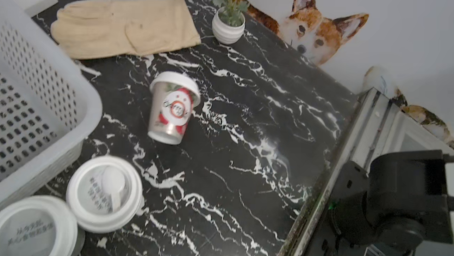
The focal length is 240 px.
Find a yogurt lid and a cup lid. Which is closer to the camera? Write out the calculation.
Yogurt lid: at (28, 242), depth ~ 20.7 cm
Cup lid: at (103, 196), depth ~ 23.4 cm
Comparison: 20.7 < 23.4
Closer: yogurt lid
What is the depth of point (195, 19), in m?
0.478
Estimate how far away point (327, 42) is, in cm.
50.8
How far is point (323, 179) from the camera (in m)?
0.383
